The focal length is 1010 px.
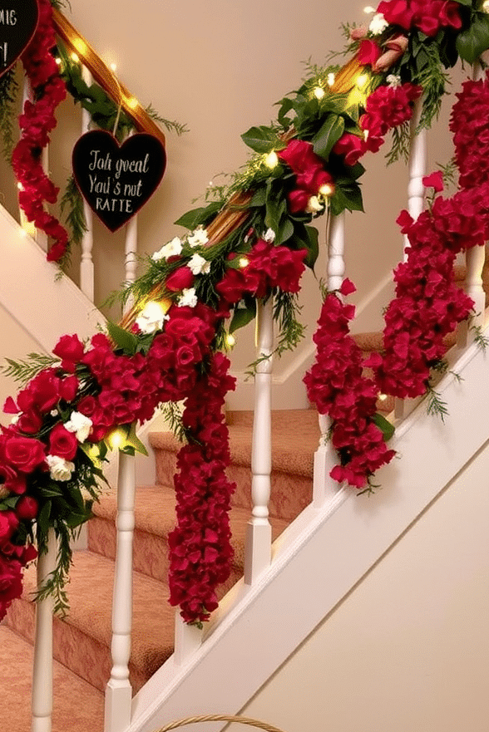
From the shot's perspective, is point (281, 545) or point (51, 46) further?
point (51, 46)

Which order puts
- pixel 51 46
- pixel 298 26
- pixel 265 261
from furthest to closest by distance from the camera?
pixel 298 26 > pixel 51 46 > pixel 265 261

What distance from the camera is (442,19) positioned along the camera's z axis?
7.36 ft

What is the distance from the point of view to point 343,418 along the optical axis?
2181mm

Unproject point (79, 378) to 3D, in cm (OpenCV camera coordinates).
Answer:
(-33, 3, 202)

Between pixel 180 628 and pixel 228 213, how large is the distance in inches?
35.4

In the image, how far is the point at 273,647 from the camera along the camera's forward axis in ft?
7.27

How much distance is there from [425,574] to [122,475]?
0.77 meters

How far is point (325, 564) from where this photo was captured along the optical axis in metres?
2.25

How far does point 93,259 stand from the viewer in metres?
3.99

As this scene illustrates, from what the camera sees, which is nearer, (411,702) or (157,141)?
(411,702)

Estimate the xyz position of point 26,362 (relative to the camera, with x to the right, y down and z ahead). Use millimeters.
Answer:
(-750, -10, 3446)

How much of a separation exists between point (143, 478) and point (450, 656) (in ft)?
5.19

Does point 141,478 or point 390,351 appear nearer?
point 390,351

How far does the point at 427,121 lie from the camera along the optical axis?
229cm

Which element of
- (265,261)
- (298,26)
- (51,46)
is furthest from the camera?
(298,26)

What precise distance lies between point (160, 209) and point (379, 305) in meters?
1.03

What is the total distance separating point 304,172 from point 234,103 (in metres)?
2.26

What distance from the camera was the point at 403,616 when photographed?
233cm

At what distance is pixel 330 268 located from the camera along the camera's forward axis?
221 centimetres

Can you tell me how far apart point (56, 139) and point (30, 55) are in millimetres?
409

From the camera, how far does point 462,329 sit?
2.38 meters

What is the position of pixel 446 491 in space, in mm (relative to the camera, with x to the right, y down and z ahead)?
(473, 295, 2356)
